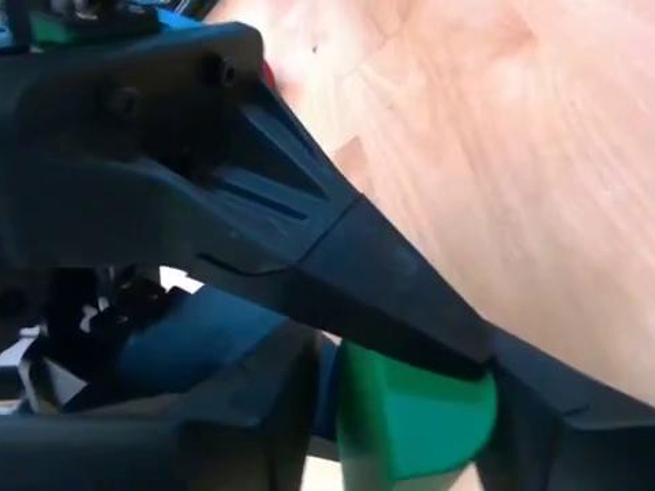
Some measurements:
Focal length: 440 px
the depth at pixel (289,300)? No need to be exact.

3 in

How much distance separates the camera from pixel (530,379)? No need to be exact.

3 in

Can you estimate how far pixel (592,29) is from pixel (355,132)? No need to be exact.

5 in

